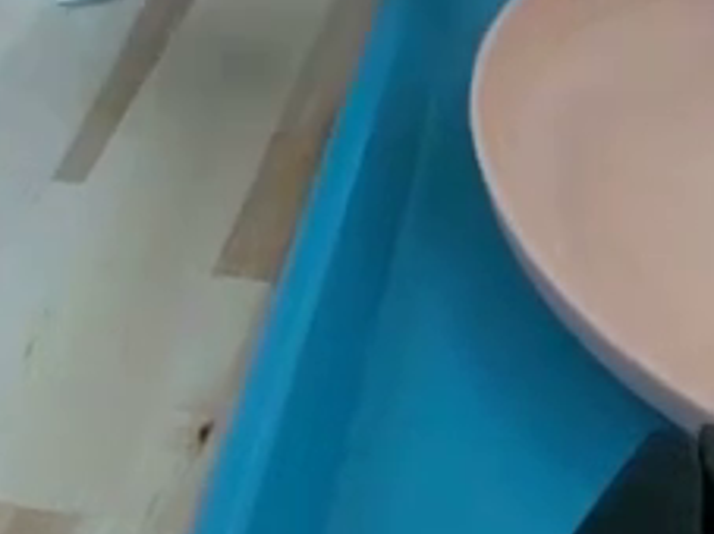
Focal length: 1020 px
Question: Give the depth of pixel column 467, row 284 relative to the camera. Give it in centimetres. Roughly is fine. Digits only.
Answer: 31

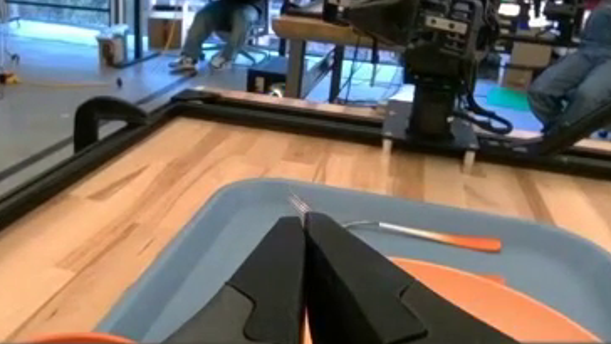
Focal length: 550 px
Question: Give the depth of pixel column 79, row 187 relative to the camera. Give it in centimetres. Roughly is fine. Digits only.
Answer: 54

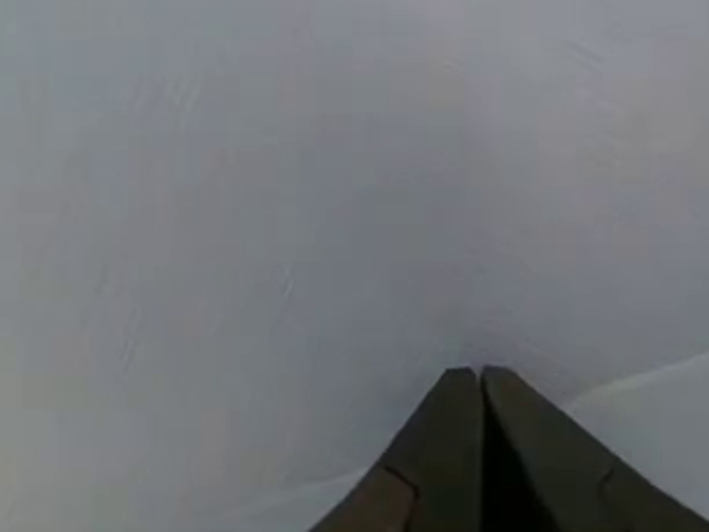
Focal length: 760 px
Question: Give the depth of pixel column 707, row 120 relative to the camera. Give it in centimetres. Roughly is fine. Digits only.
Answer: 12

